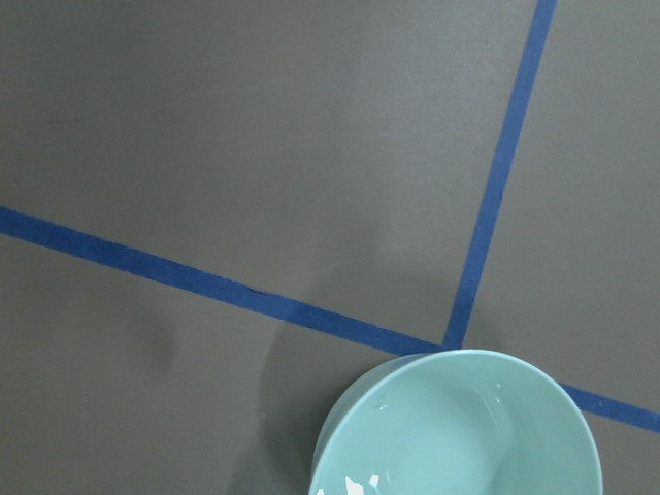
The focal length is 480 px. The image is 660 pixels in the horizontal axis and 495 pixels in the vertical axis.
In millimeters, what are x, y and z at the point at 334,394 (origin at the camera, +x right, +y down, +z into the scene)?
(2, 65, 214)

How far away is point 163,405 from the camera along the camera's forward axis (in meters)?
0.199

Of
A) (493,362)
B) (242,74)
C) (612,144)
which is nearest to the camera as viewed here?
(493,362)

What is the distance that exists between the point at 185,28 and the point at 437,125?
0.120 metres

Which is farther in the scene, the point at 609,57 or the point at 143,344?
the point at 609,57

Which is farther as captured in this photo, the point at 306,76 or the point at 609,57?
the point at 609,57

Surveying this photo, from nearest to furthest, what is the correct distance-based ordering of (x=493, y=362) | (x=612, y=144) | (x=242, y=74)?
(x=493, y=362)
(x=242, y=74)
(x=612, y=144)

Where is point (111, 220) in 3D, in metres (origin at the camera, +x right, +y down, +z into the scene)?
(-0.089, -0.012, 0.196)

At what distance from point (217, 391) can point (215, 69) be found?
137 millimetres

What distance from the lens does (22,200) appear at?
0.189 m

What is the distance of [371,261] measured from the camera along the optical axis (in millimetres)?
218

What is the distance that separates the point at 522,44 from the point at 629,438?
0.207 metres

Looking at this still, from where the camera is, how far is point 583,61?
0.793 feet

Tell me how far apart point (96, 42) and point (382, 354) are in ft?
0.590

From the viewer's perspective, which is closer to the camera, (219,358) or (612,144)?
(219,358)

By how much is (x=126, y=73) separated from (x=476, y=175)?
162 millimetres

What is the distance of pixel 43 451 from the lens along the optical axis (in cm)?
19.0

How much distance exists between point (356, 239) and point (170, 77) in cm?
10.5

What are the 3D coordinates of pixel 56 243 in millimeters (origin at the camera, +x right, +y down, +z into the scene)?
(-110, -2, 192)

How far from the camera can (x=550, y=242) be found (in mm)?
236

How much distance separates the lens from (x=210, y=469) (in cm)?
20.3

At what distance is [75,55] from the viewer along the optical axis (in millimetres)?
194

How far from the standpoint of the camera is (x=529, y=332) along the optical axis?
9.20 inches
